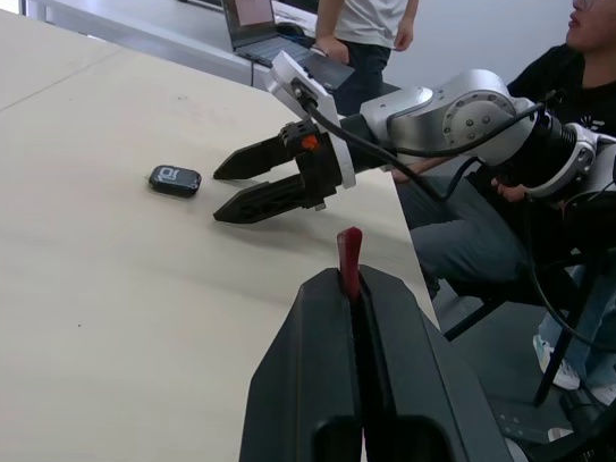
Point to a person.
=> [587, 34]
hey which is further back, the point at [384, 241] or the laptop
=> laptop
In this picture, how far from the camera is the point at [582, 97]? [centimetres] Digits only.
=> 96.5
